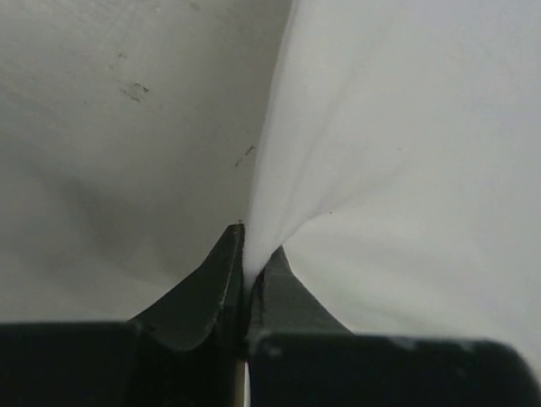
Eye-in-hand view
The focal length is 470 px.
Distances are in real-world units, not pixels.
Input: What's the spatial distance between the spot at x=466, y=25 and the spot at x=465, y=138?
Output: approx. 6.0 cm
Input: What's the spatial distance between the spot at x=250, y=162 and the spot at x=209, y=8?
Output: approx. 6.0 cm
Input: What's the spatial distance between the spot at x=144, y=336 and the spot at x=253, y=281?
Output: approx. 5.9 cm
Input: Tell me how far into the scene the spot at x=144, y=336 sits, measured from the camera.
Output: approx. 3.9 cm
